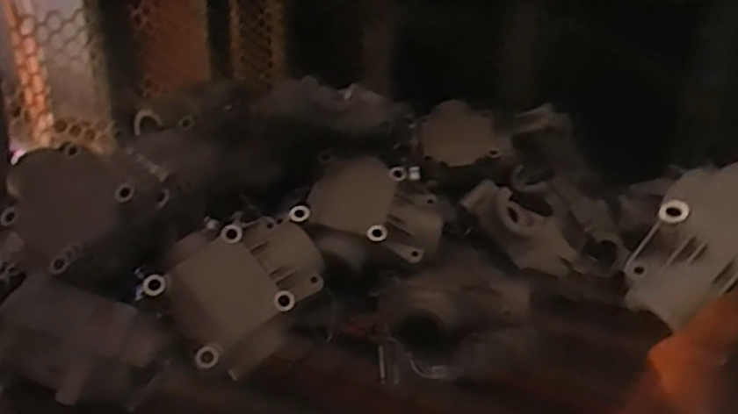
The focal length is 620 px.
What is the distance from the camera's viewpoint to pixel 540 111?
88.8 centimetres

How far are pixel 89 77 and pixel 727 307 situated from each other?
35.46 inches

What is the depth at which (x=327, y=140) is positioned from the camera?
666mm

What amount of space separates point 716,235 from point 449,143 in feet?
1.350

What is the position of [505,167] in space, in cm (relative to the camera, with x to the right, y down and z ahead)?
(17.1, -4.9, 77.6)

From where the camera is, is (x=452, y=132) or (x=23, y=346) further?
(x=452, y=132)

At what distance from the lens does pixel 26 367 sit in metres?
0.487

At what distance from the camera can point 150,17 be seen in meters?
0.913

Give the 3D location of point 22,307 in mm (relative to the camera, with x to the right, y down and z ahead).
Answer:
(-274, 80, 491)

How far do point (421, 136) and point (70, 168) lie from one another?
0.406m

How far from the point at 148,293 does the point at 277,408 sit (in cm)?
15.3

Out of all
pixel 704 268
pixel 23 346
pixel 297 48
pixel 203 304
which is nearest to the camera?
pixel 704 268

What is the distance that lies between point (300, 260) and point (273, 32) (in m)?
0.737

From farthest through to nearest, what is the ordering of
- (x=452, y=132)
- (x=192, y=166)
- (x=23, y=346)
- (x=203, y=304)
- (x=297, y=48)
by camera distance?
(x=297, y=48), (x=452, y=132), (x=192, y=166), (x=203, y=304), (x=23, y=346)

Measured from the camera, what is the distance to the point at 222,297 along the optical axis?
55.4cm

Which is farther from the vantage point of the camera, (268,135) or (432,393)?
(268,135)

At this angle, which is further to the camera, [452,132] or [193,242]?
[452,132]

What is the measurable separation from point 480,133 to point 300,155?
25.4 cm

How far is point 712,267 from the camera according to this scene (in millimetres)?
405

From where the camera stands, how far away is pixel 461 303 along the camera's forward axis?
0.604 meters

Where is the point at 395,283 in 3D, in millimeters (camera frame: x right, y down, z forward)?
(27, 77, 621)

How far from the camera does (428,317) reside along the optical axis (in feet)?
1.959

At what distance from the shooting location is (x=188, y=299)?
0.548 metres
